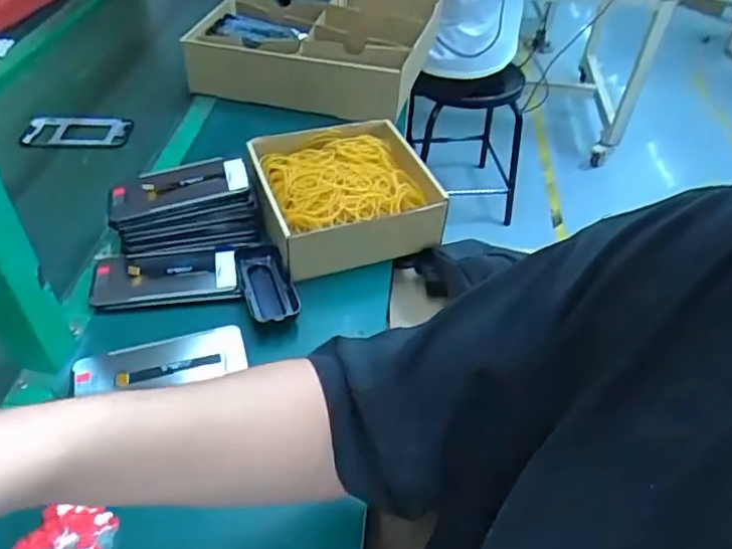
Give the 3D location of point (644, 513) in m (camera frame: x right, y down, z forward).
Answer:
(0.102, 0.088, 0.225)

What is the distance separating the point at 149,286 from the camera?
626 mm

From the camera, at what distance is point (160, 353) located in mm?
540

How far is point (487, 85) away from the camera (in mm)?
1690

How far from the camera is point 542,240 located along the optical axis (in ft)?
7.417

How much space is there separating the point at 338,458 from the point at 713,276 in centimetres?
23.6

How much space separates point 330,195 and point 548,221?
1.777 metres

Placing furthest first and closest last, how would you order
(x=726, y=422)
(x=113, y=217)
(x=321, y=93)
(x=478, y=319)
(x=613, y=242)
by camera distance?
(x=321, y=93)
(x=113, y=217)
(x=478, y=319)
(x=613, y=242)
(x=726, y=422)

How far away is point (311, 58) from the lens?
2.904 feet

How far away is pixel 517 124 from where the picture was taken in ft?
7.101

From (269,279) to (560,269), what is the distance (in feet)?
1.322

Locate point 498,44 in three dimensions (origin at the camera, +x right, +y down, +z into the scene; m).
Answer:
(0.380, -0.665, 1.736)

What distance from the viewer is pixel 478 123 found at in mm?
2201

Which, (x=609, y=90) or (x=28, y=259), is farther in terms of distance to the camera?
(x=609, y=90)

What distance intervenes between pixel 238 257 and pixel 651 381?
0.488 metres

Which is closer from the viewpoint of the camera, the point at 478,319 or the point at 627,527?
the point at 627,527

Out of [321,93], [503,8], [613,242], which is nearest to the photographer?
[613,242]

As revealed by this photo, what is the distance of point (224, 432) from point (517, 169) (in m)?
2.018

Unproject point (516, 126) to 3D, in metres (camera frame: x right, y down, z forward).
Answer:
(0.534, -0.530, 2.148)

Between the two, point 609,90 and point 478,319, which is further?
point 609,90

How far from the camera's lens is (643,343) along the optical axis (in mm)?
249

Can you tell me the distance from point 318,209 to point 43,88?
0.703m

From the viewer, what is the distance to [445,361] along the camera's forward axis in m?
0.326
